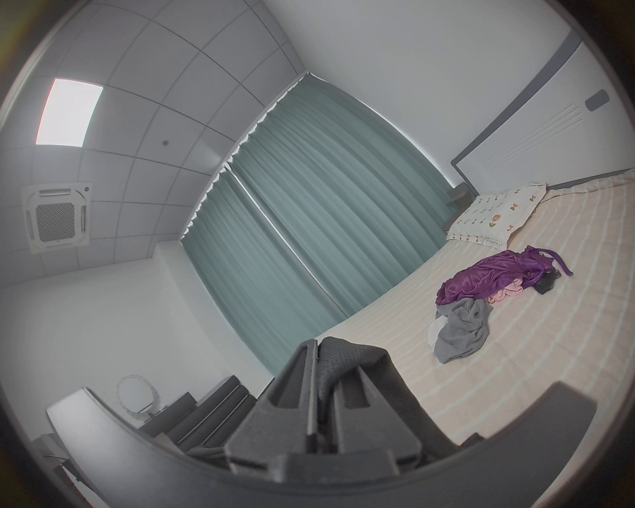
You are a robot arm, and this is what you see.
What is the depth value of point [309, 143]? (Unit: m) Approximately 1.7 meters.
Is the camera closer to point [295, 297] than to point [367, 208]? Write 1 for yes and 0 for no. 0
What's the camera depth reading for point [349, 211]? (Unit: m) Approximately 1.7 meters.
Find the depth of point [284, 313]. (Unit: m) Around 2.1 meters.
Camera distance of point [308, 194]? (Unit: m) Maybe 1.8 meters.
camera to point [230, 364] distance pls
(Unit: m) The camera is 2.0 meters from point [230, 364].
